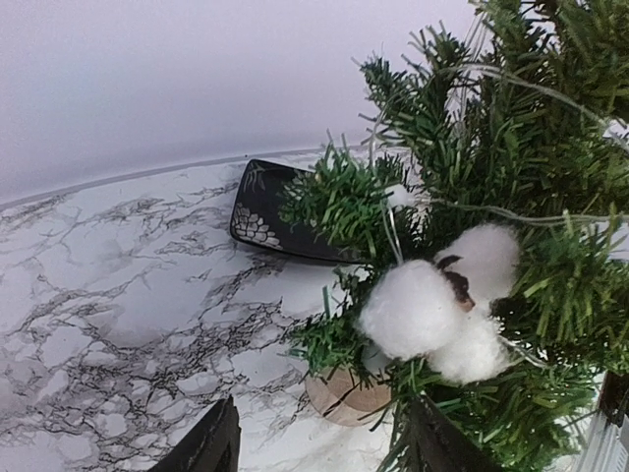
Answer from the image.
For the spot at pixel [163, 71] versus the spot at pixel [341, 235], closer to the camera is the spot at pixel [341, 235].
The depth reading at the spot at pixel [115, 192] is 16 inches.
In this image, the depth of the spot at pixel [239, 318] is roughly 13 inches.
